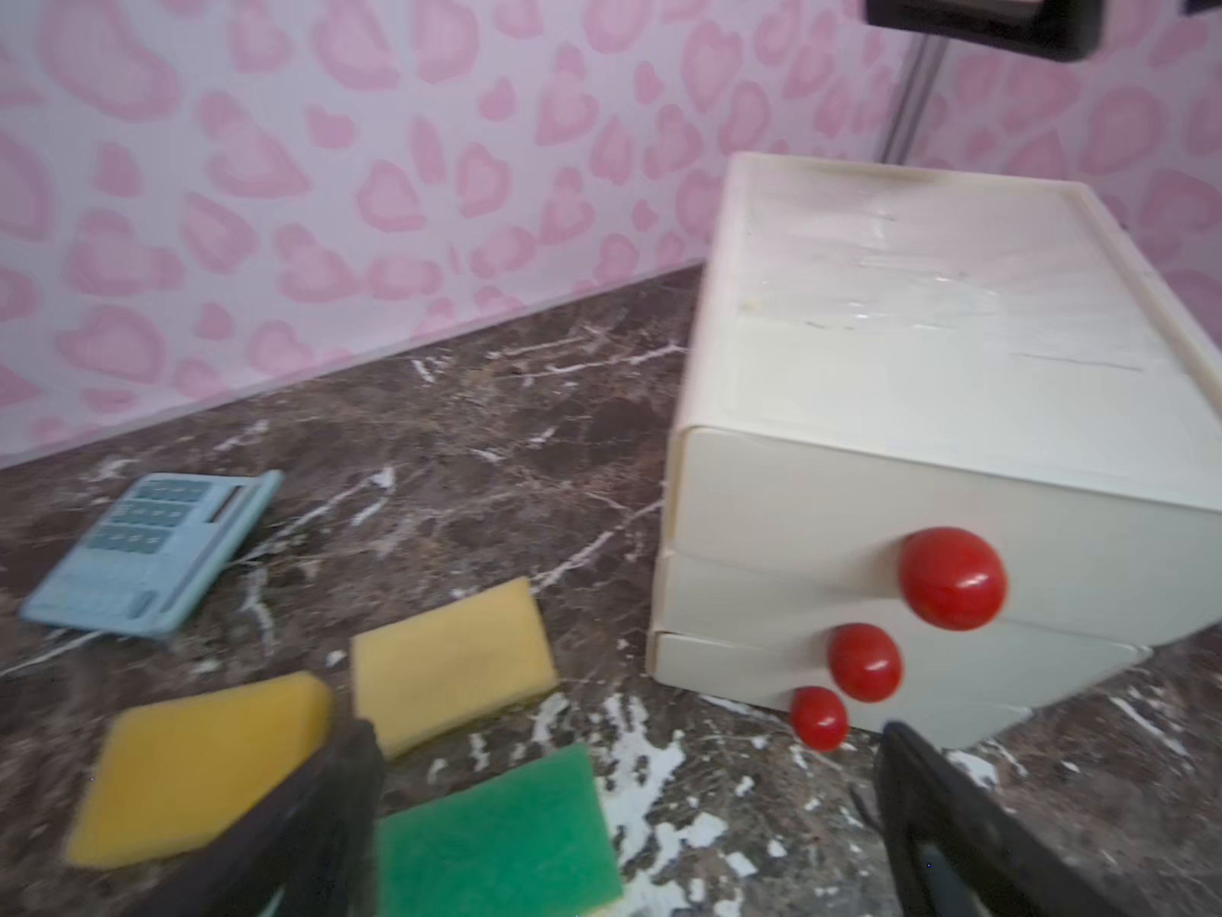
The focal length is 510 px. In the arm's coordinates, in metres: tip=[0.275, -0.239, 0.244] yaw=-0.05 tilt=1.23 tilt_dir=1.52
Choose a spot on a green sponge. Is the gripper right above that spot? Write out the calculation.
Green sponge: at (505, 848)
Where the gripper would land: (622, 891)
Offset right in the image ≈ -0.059 m
Offset up in the image ≈ 0.016 m
Image right, in the arm's axes = (cos(yaw), sin(yaw)) = (cos(-0.05), sin(-0.05)) = (0.999, -0.050)
Image up, in the arm's axes = (-sin(yaw), cos(yaw)) = (0.050, 0.999)
Move = offset right * image right + offset up * image up = -0.059 * (0.999, -0.050) + 0.016 * (0.050, 0.999) = (-0.058, 0.019) m
New position = tip + move = (0.275, -0.239) + (-0.058, 0.019) = (0.217, -0.220) m
Length of the move = sqrt((-0.058)^2 + 0.019^2) = 0.061 m
Lined up (within 0.02 m)? 0.061 >= 0.02, so no
